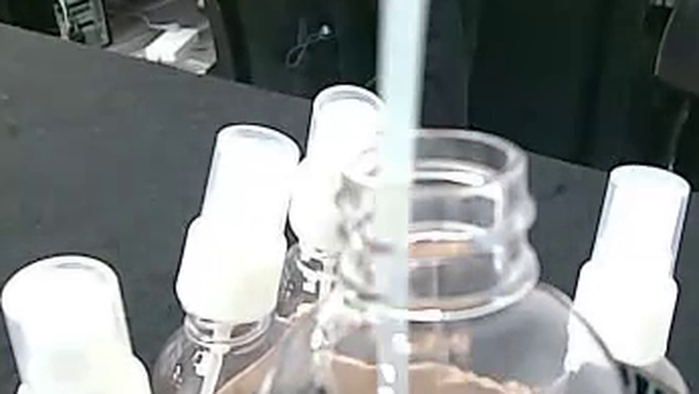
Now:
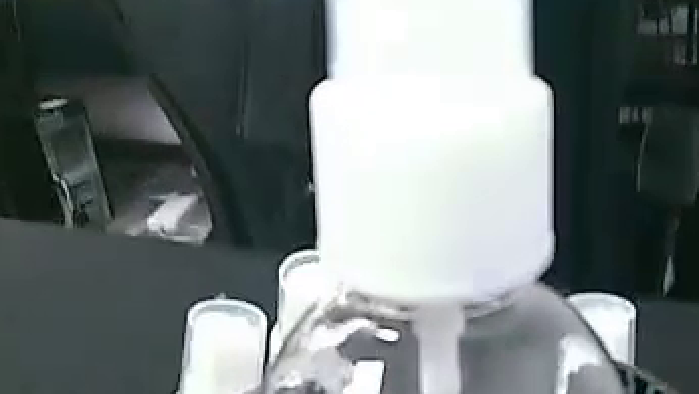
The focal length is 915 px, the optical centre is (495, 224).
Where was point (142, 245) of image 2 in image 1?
[148, 68]
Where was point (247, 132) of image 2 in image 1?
out of view
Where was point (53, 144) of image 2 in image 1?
out of view
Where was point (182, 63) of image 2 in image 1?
out of view
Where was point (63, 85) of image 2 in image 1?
out of view
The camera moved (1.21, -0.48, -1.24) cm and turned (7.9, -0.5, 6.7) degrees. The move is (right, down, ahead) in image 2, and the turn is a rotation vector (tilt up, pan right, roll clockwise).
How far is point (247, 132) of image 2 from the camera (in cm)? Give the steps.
Same point in image 1: out of view, so can't triangulate
Depth by eye ≈ 70.0 cm
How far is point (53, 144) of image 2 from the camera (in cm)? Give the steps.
Same point in image 1: out of view, so can't triangulate
Depth by eye ≈ 188.7 cm
